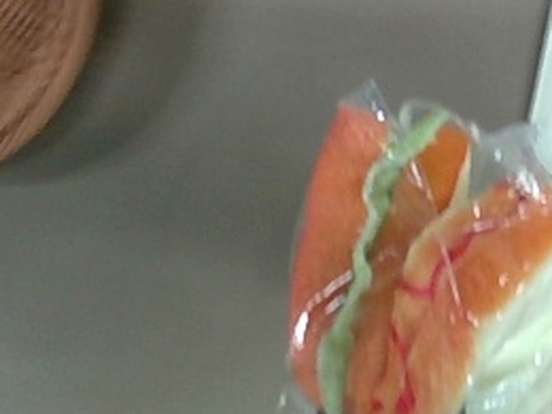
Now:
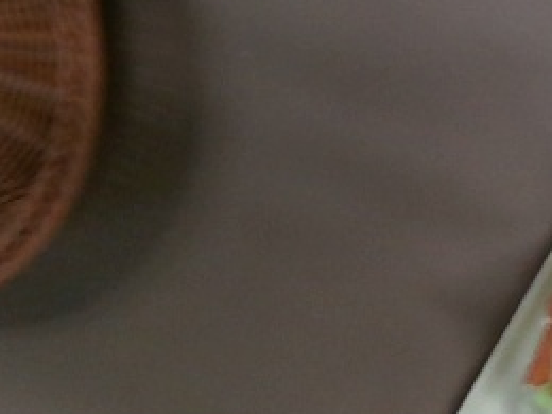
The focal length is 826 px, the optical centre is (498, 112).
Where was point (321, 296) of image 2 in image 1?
[366, 28]
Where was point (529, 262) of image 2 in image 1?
out of view
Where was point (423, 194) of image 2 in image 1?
out of view
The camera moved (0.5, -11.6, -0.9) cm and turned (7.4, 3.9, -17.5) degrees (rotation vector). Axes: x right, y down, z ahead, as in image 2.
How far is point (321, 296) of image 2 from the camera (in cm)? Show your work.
Match in image 1: (366, 28)
Lens distortion: small
Corrected for the turn = (366, 28) rotated by (-7.4, -3.9, 17.5) degrees = (325, 89)
Disparity in y = 89 - 296 = -207 px
Pixels from centre = 89 - 112 = -23 px
Depth = (focal length × move down - pixels from centre × move ahead) / disparity = (826 × (-11.6) - (-23) × (-0.9)) / (-207) = (-9581.6 - 20.7) / (-207) = -9602.3 / (-207) = 46.4 cm
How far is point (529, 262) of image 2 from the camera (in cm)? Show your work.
Match in image 1: out of view, so can't triangulate
Estimated depth ≈ 44.8 cm
